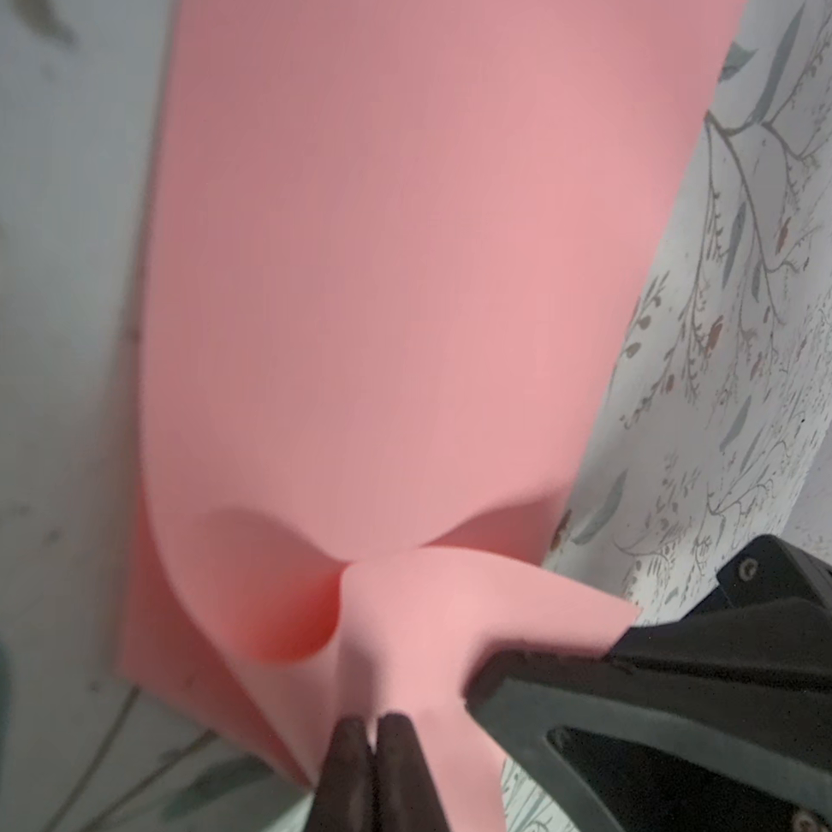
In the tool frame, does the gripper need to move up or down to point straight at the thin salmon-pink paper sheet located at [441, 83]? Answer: Up
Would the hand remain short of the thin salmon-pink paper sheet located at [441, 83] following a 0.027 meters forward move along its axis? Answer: No
